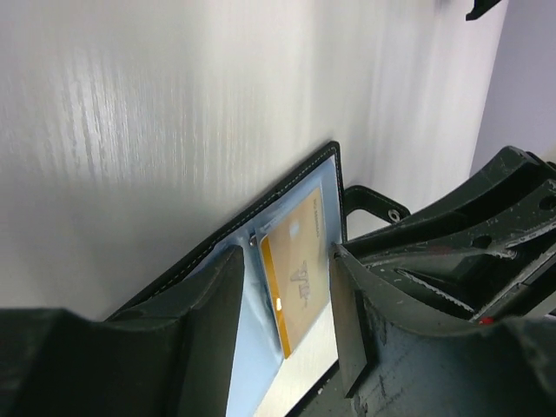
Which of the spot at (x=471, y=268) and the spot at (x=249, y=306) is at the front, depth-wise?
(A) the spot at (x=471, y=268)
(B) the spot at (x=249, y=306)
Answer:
(B)
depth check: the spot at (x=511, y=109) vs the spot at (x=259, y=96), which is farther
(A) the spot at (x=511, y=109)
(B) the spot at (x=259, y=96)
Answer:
(A)
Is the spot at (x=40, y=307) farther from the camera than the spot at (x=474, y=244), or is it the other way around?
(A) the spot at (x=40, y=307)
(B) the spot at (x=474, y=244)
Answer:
(B)
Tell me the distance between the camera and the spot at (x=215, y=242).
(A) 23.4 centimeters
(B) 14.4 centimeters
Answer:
(B)
